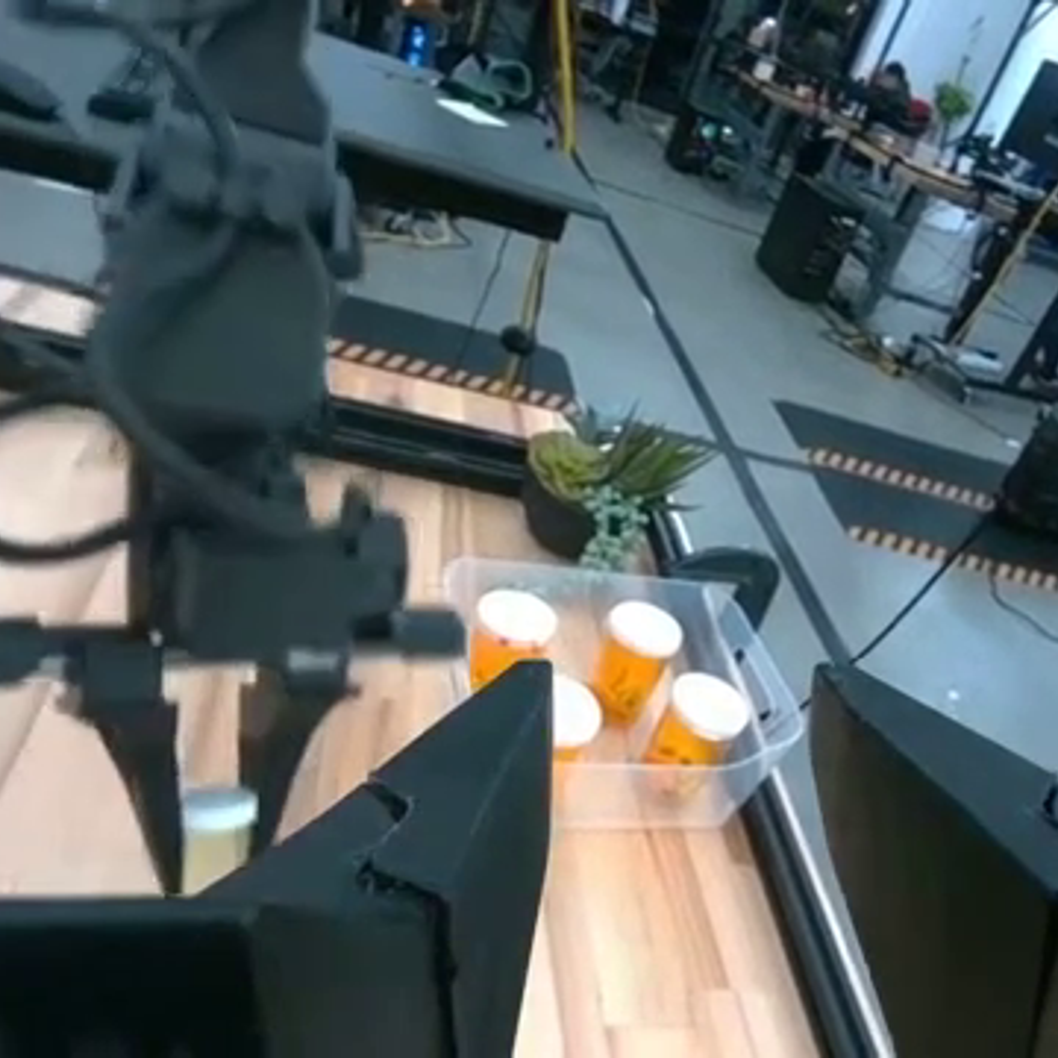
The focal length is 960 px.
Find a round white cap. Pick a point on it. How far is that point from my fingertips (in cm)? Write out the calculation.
Where the fingertips would meet: pixel (696, 697), depth ≈ 10.9 cm
Round white cap: pixel (712, 706), depth ≈ 54.0 cm
Forward = object depth − fingertip depth = 54.0 − 10.9 = 43.1 cm
Right of the fingertips ≈ 5.1 cm
Down from the fingertips ≈ 7.9 cm
Total distance = √(forward² + right² + down²) = √(43.1² + 5.1² + 7.9²) = 44.1 cm
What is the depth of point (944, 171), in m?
4.57
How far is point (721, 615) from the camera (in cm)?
61.6
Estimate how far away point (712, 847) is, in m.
0.55
